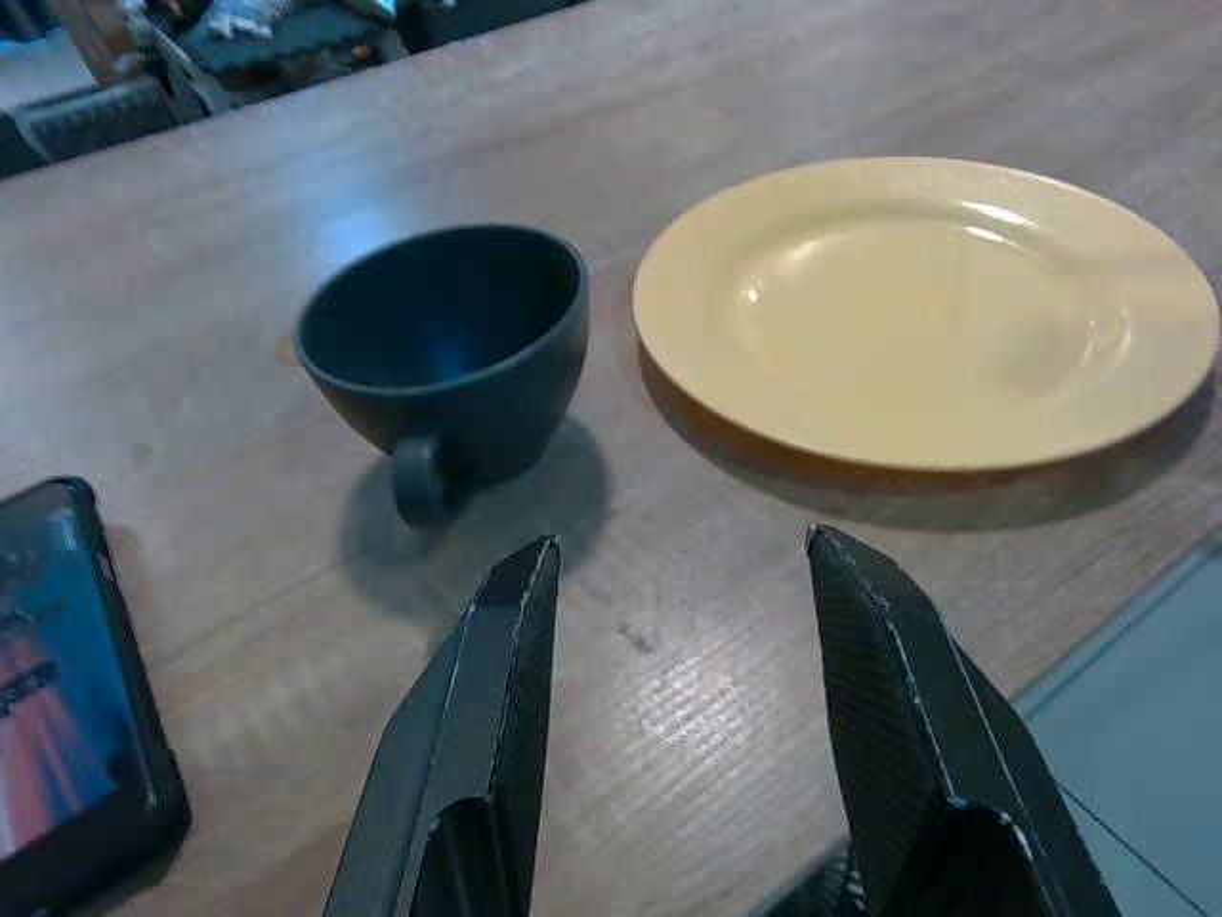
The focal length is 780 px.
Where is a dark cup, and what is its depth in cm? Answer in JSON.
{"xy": [443, 342], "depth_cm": 28.9}
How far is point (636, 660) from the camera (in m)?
0.225
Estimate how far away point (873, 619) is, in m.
0.082
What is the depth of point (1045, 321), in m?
0.303
